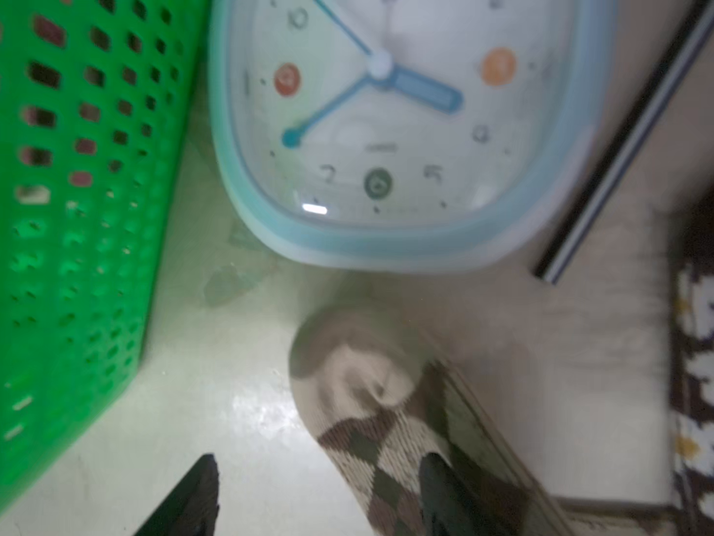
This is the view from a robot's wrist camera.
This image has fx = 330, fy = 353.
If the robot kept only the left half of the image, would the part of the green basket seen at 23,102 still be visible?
yes

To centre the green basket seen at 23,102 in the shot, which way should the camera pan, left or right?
left

